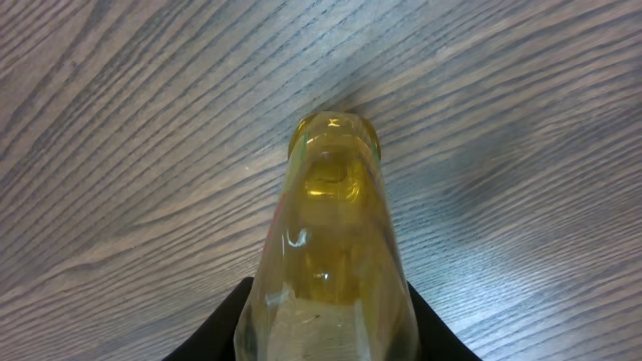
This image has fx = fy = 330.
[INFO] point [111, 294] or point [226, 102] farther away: Point [111, 294]
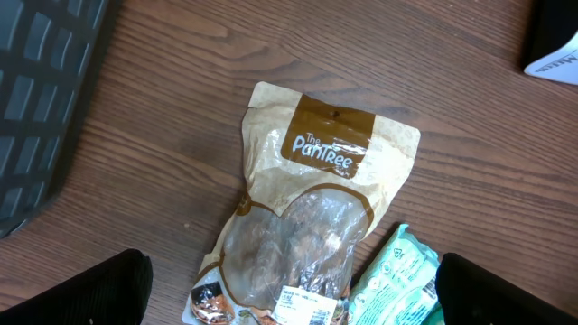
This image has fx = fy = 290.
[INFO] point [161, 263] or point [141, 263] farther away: Point [161, 263]
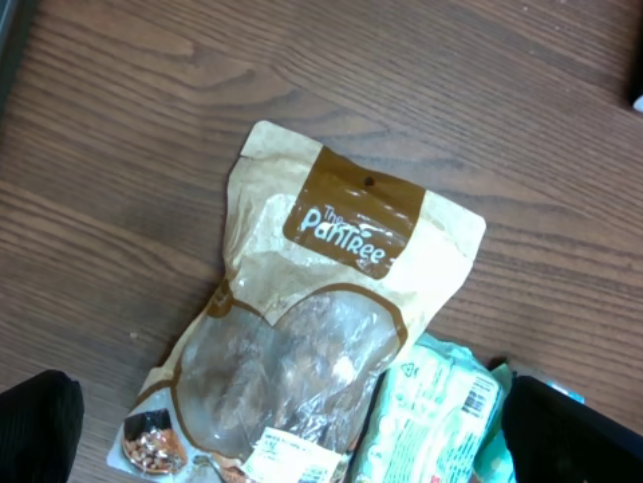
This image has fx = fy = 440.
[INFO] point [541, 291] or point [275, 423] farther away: Point [541, 291]
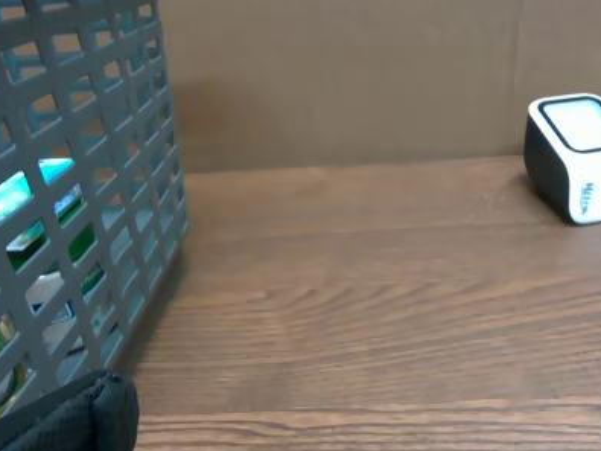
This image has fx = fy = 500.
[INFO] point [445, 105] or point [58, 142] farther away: Point [445, 105]
